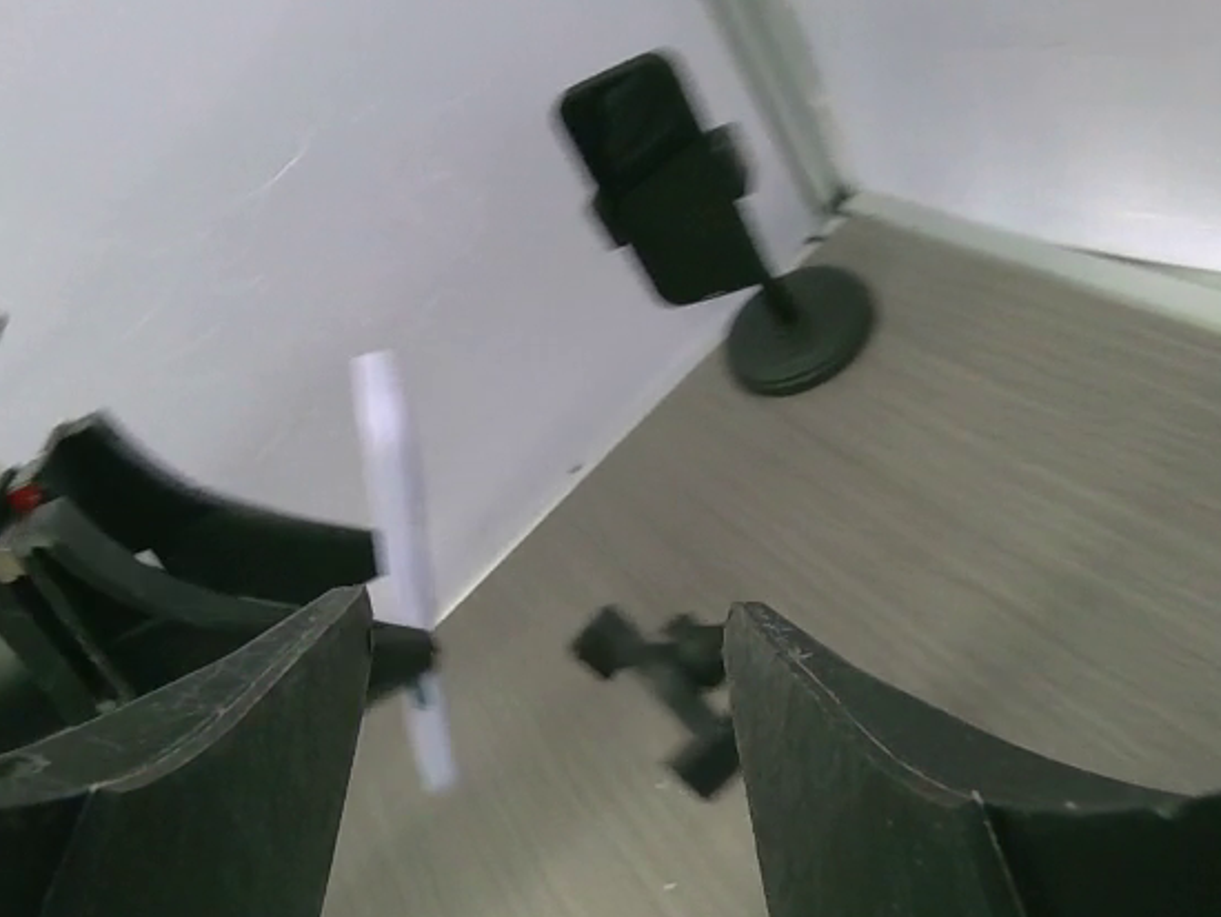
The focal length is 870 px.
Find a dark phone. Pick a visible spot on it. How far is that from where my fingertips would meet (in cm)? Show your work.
Where the fingertips would meet: at (544, 617), depth ≈ 14.9 cm
Dark phone: at (629, 118), depth ≈ 45.9 cm
Ahead = object depth - fingertip depth = 45.9 - 14.9 = 31.0 cm
Right of the fingertips ≈ 3.9 cm
Down from the fingertips ≈ -22.6 cm
Straight-line distance = sqrt(ahead^2 + right^2 + down^2) = sqrt(31.0^2 + 3.9^2 + (-22.6)^2) = 38.6 cm
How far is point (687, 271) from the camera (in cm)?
52.9
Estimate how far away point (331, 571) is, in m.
0.332
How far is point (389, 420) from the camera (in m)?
0.256
